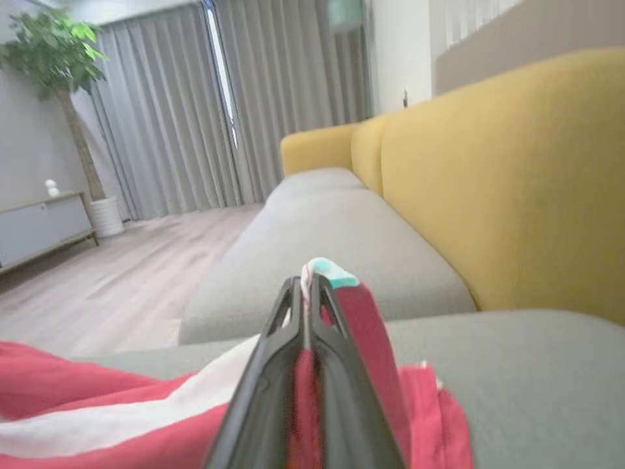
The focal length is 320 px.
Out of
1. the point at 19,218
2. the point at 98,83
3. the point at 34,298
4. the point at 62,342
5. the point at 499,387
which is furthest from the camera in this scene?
the point at 98,83

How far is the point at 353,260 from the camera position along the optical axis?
664mm

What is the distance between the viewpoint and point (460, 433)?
0.23 metres

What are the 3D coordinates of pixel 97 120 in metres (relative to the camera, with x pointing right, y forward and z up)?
(-2.309, 3.444, 1.220)

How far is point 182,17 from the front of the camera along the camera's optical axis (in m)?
3.22

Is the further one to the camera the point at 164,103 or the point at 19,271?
the point at 164,103

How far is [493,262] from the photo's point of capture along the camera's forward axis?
549 mm

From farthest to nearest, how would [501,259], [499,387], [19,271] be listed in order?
[19,271]
[501,259]
[499,387]

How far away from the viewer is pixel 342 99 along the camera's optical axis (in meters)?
3.39

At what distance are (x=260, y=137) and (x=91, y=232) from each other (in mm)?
1869

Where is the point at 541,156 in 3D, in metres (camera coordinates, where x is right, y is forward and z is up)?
(0.317, 0.457, 0.108)

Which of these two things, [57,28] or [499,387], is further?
[57,28]

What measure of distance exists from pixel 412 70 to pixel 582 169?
5.586 ft

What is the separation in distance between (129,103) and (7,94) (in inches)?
43.77

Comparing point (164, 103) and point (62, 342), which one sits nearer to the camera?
point (62, 342)

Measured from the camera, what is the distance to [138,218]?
3737mm

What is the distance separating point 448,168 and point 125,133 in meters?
3.75

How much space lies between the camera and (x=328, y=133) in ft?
8.85

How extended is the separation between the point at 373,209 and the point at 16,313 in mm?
1878

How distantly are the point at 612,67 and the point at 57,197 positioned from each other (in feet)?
9.90

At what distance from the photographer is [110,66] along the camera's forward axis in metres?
3.33

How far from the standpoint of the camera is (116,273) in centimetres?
195.8

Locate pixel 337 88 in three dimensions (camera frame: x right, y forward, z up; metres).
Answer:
(0.250, 3.362, 1.458)
